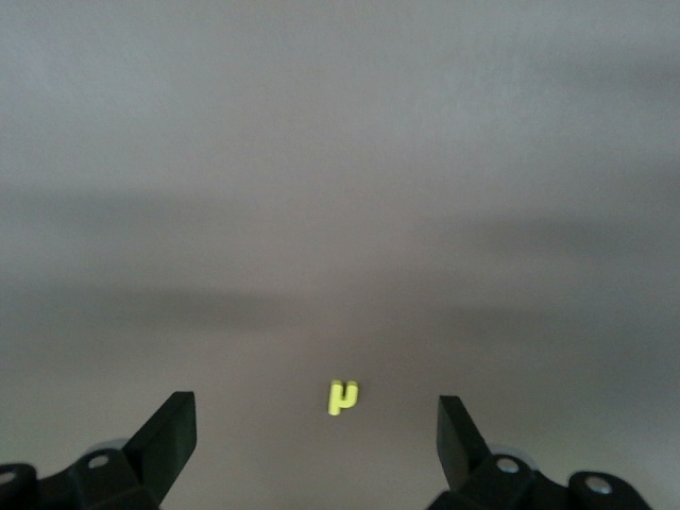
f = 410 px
**find the forward offset of the small yellow letter at [342, 397] from the fingertips along the gripper's axis
Use m.**
About 0.221 meters

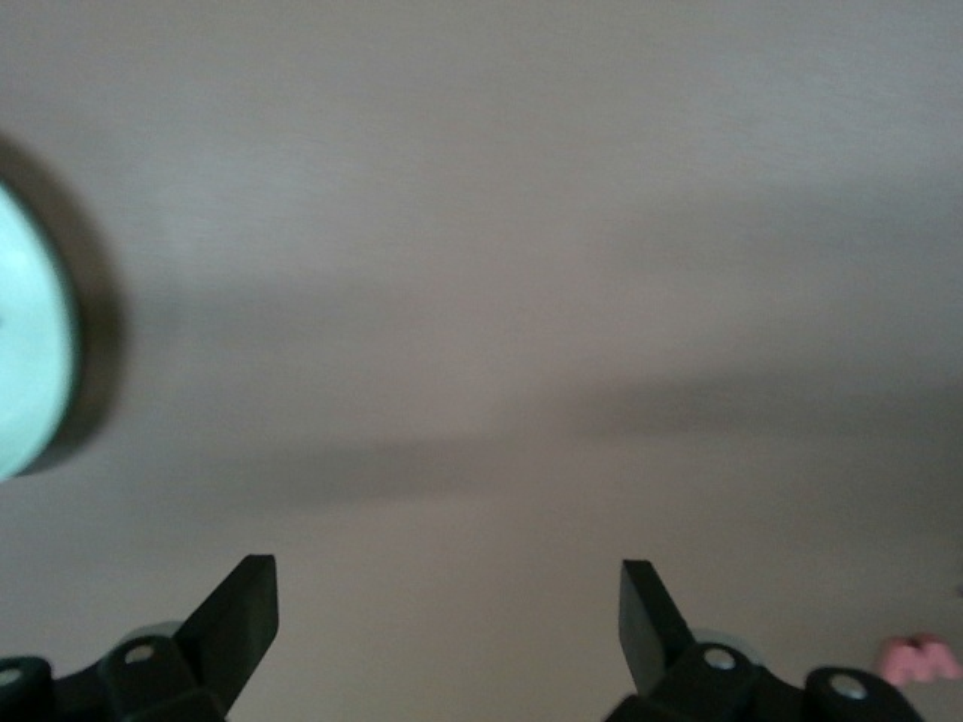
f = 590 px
**find the forward offset of the pinkish-red letter at [921, 656] from the fingertips along the gripper's axis
Use m.**
About 0.140 meters

